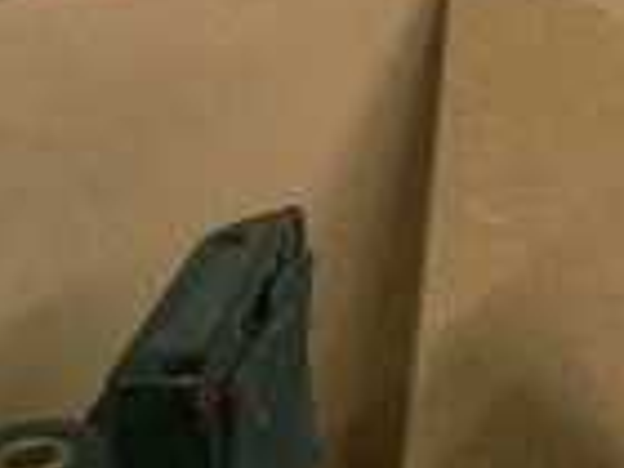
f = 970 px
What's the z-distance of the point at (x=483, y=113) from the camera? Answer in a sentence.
The depth of the point at (x=483, y=113) is 6.2 in.

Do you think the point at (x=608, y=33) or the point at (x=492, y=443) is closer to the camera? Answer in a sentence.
Of the two, the point at (x=608, y=33) and the point at (x=492, y=443), the one nearest the camera is the point at (x=492, y=443).

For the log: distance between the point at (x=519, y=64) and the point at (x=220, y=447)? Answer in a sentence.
From the point at (x=519, y=64) to the point at (x=220, y=447) it is 4.5 in.

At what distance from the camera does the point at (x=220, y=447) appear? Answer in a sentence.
Measured from the camera, the point at (x=220, y=447) is 3.0 in away.

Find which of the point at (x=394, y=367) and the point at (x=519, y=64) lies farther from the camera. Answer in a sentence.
Of the point at (x=394, y=367) and the point at (x=519, y=64), the one with the larger depth is the point at (x=519, y=64).

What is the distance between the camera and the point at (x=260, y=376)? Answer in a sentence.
In this image, the depth of the point at (x=260, y=376) is roughly 3.3 in.

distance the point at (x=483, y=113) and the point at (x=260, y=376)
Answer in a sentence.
A string stretched from the point at (x=483, y=113) to the point at (x=260, y=376) would measure 3.4 in.

